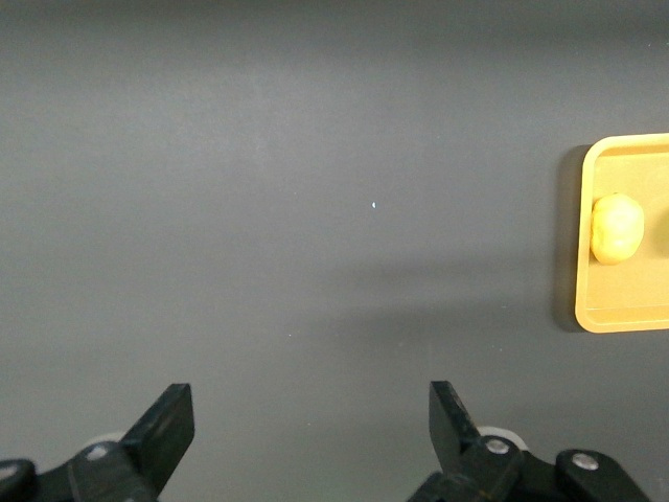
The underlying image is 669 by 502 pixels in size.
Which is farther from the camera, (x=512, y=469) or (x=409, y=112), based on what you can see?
(x=409, y=112)

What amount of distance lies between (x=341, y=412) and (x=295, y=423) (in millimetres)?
72

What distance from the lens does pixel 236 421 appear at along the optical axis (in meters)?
0.610

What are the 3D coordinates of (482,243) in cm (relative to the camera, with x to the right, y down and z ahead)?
(20.1, -1.7, 56.1)

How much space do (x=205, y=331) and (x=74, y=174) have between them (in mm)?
275

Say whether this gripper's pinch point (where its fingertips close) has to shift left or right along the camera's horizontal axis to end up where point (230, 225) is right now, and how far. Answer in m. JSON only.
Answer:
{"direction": "left", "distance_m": 0.136}

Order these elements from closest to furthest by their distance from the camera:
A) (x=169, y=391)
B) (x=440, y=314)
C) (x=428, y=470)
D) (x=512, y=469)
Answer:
1. (x=512, y=469)
2. (x=169, y=391)
3. (x=440, y=314)
4. (x=428, y=470)

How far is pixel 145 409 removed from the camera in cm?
60.5

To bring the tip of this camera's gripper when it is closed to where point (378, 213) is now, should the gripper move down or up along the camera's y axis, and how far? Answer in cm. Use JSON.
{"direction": "up", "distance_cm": 11.9}

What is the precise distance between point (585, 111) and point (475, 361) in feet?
1.225

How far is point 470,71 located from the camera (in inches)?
20.41

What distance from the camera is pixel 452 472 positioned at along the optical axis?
0.313ft

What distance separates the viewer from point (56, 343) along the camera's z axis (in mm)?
584

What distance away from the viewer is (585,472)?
0.305 ft

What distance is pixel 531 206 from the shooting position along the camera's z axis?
0.552 m

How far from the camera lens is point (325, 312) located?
578mm

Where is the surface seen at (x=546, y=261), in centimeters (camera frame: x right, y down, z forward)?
(29.3, 0.9, 56.7)

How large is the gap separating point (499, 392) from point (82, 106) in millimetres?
705

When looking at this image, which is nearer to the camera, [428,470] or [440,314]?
[440,314]

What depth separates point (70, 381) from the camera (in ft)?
1.955

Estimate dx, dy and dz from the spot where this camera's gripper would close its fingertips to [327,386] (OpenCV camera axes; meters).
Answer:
(-0.005, 0.132, 0.436)

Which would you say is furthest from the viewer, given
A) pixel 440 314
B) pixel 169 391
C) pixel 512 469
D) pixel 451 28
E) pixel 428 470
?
pixel 428 470

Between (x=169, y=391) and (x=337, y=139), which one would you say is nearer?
(x=169, y=391)

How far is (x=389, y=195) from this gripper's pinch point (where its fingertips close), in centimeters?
41.7

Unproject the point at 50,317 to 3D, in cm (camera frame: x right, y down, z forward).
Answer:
(-41.2, 8.9, 57.6)

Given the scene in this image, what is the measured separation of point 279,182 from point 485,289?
0.324 m

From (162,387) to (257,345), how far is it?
0.522ft
